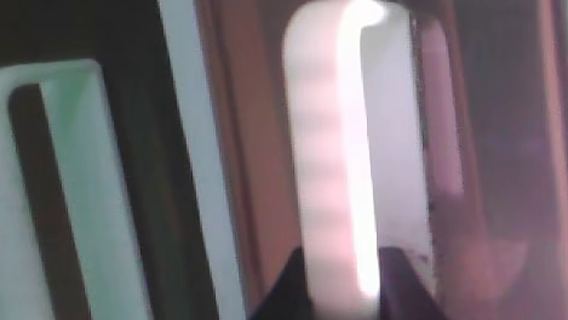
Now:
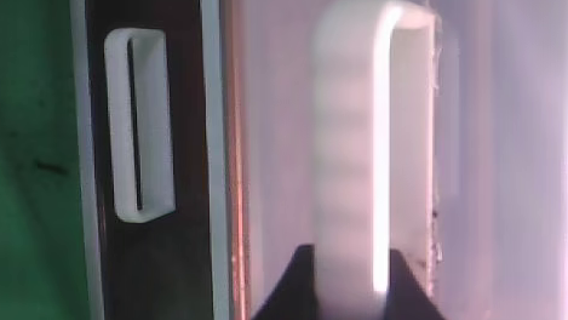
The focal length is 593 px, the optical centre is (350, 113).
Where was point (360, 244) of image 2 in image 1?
moved
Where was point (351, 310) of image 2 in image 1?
moved
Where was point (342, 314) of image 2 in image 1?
moved
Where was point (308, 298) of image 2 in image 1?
on the gripper
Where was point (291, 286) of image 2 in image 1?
on the gripper
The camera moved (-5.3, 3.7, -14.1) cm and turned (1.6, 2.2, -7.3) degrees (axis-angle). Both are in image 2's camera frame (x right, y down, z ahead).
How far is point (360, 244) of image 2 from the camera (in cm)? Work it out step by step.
In image 1: it moved, so can't triangulate
Estimated depth ≈ 9.2 cm
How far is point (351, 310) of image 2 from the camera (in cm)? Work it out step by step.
In image 1: it moved, so can't triangulate
Estimated depth ≈ 9.3 cm
